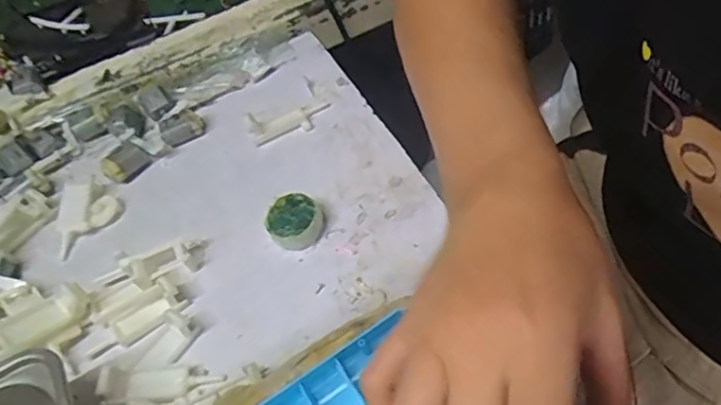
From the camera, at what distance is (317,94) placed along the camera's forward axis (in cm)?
46.7

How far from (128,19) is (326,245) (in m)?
0.314

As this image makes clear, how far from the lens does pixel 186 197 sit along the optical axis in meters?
0.436

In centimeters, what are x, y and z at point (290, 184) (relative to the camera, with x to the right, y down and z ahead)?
(-4.5, -1.2, 41.7)

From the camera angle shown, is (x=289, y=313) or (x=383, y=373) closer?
(x=383, y=373)

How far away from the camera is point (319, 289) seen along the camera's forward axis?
14.34 inches

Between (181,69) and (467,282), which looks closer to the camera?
(467,282)

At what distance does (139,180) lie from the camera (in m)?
0.451

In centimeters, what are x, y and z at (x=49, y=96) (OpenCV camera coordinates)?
(-23.2, -8.0, 50.1)

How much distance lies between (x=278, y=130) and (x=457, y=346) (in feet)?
0.876

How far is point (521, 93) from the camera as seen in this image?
0.289 meters

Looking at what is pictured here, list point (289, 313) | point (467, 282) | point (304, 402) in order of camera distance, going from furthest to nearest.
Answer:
point (289, 313)
point (304, 402)
point (467, 282)

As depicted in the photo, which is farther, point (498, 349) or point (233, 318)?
point (233, 318)

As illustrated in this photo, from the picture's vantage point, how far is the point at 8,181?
0.464 meters

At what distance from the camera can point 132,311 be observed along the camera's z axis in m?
0.379

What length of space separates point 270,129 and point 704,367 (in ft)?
1.066

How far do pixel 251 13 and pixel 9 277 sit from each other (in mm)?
263

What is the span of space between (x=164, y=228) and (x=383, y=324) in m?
0.190

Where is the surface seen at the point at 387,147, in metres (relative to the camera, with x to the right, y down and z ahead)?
(0.020, -0.038, 0.423)

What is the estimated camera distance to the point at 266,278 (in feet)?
1.243

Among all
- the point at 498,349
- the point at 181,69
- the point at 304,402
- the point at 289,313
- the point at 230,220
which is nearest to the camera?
the point at 498,349

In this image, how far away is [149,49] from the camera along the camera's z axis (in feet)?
1.701

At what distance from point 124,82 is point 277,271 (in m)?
0.222
